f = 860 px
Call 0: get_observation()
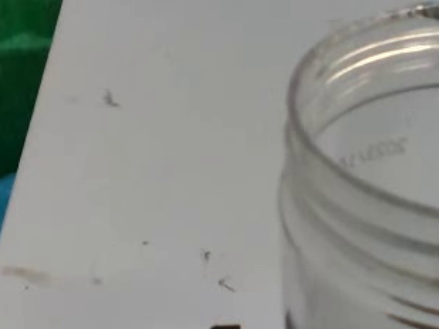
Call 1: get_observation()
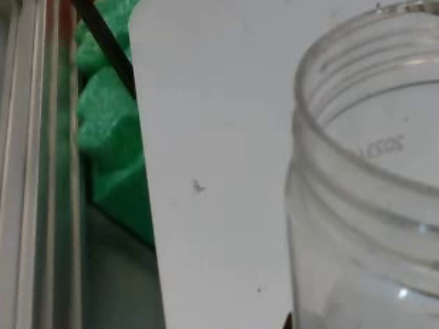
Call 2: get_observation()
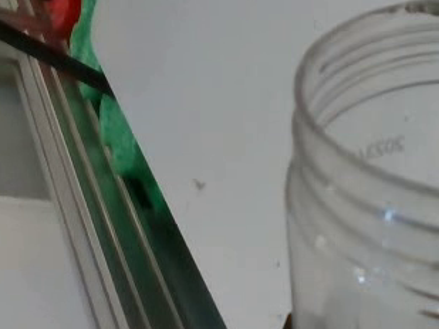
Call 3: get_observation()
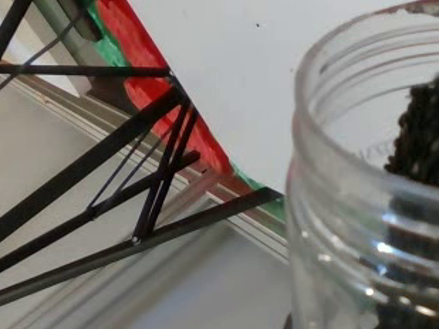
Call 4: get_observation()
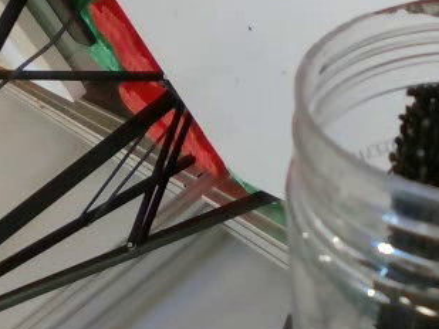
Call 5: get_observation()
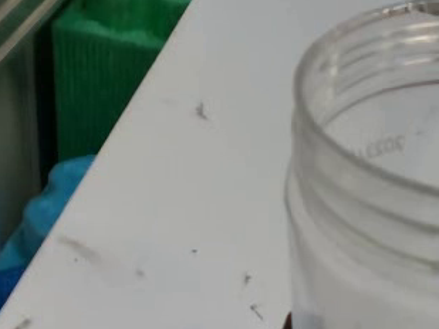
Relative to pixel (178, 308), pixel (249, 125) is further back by 4.4 in.
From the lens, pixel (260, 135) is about 18.1 in away.
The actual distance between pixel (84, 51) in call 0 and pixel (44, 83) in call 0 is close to 1.4 in.
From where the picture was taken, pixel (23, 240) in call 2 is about 32.5 in away.
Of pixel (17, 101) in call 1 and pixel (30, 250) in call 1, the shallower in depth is pixel (30, 250) in call 1.
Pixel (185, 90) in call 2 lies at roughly 23.1 in from the camera.
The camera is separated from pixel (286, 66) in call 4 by 21.6 in.
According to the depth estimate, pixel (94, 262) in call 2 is 29.4 in from the camera.
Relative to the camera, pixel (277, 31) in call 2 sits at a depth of 19.1 in.
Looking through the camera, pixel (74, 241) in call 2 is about 31.4 in away.
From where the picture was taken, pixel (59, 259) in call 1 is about 26.6 in away.
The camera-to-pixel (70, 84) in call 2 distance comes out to 38.1 in.
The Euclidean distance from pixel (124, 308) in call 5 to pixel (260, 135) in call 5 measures 5.7 in.
